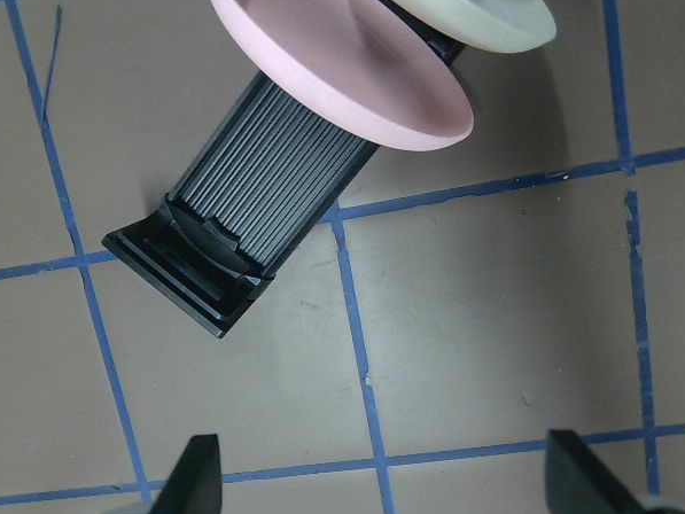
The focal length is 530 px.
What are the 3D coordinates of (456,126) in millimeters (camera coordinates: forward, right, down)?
(334, 71, -82)

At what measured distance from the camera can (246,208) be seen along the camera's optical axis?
44.8 centimetres

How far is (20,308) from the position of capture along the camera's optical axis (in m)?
0.51

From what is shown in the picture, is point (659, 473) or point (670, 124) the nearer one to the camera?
point (670, 124)

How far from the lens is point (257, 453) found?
512 mm

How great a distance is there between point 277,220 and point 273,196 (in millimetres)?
21

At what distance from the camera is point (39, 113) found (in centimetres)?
46.4

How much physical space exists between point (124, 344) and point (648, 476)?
494 mm

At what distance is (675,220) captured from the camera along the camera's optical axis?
0.43m

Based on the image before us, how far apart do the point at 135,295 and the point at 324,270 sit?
17.8 centimetres

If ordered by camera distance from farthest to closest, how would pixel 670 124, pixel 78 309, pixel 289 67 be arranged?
pixel 78 309, pixel 670 124, pixel 289 67

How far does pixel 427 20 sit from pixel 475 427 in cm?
35.7

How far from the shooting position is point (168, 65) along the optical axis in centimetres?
44.4

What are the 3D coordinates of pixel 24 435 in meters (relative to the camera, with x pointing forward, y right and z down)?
(0.535, -0.322, 0.181)

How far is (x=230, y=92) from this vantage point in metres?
0.44

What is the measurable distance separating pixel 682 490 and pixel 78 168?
610 millimetres

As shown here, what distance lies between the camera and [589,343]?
458 mm

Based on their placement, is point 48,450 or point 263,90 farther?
point 48,450

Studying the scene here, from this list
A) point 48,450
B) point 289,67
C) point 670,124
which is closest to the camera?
point 289,67

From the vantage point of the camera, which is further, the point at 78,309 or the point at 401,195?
the point at 78,309

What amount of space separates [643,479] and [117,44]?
59.5 centimetres

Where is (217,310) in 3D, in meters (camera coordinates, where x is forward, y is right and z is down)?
(0.405, -0.095, 0.041)

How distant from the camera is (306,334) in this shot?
1.580 ft
